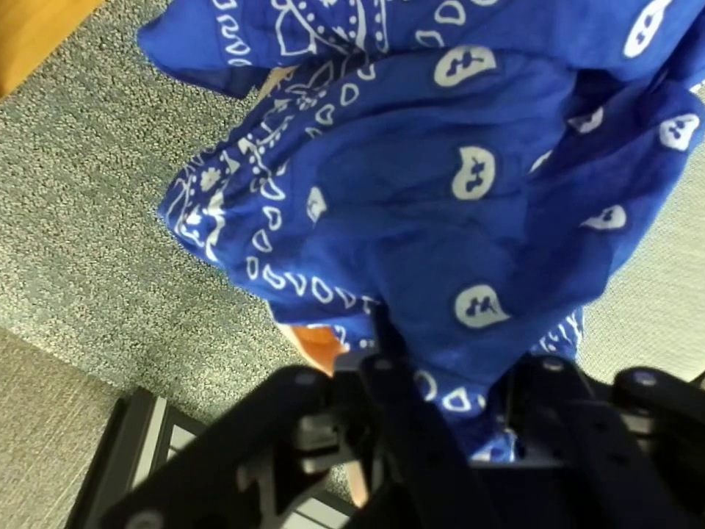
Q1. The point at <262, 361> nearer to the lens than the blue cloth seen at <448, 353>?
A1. no

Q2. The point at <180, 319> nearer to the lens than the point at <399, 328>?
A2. no

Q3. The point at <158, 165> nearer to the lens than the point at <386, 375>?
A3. no

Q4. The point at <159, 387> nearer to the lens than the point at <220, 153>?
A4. no

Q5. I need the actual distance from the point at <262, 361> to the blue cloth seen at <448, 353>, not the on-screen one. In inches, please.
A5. 38.2

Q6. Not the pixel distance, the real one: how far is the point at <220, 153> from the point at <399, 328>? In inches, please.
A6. 3.6

